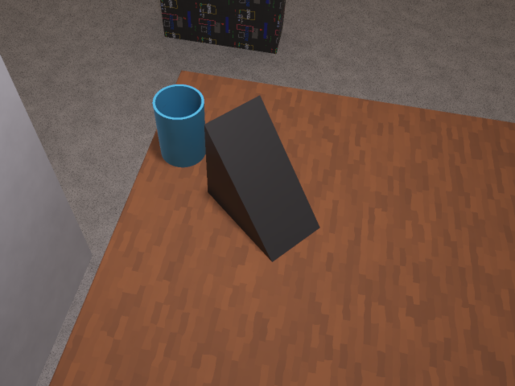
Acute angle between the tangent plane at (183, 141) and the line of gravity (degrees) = 0
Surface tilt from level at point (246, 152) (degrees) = 44
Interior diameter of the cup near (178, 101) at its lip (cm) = 5.8
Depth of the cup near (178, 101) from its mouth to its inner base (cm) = 8.9
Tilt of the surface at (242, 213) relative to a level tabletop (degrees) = 90
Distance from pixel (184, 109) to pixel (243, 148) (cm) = 14.2
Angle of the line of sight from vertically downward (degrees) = 37
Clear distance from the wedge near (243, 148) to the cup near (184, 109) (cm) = 4.8
